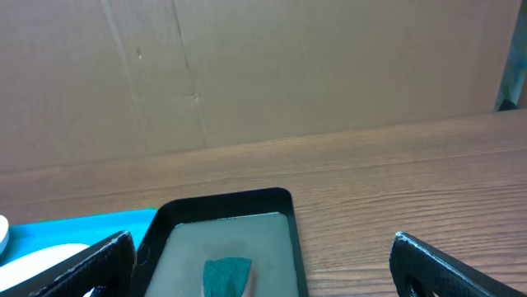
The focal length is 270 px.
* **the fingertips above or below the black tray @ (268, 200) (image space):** below
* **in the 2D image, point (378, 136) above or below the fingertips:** above
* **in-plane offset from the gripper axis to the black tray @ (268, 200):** right 8 millimetres / down 155 millimetres
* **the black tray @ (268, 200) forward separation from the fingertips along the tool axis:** 242 millimetres
